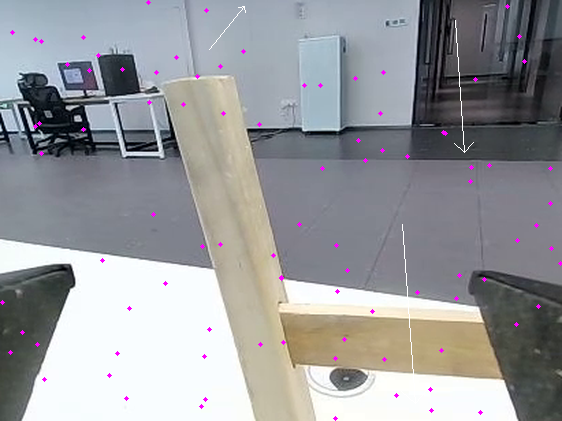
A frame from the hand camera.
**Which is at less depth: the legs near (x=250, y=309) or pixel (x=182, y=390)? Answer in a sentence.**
Between pixel (x=182, y=390) and the legs near (x=250, y=309), the nearer to the camera turns out to be the legs near (x=250, y=309).

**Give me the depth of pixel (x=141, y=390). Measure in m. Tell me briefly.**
The picture puts pixel (x=141, y=390) at a depth of 0.323 m.

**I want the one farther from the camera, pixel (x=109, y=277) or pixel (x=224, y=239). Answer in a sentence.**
In this photo, of pixel (x=109, y=277) and pixel (x=224, y=239), the more distant one is pixel (x=109, y=277).

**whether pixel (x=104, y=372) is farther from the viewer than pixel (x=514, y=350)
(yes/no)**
yes

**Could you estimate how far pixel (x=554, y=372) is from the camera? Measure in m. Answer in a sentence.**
Relative to the camera, pixel (x=554, y=372) sits at a depth of 0.067 m.

